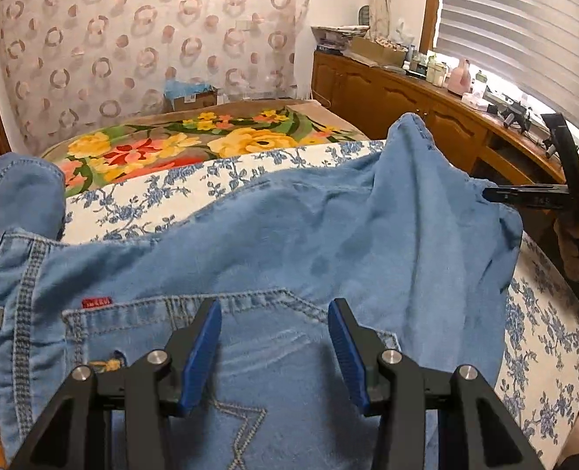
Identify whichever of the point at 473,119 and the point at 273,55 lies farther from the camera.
the point at 273,55
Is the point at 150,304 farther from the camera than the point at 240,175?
no
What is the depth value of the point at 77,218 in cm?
about 21.7 centimetres
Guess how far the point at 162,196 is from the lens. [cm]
about 25.1 centimetres
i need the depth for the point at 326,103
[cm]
about 197.8 centimetres
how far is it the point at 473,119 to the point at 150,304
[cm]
about 138.7 centimetres
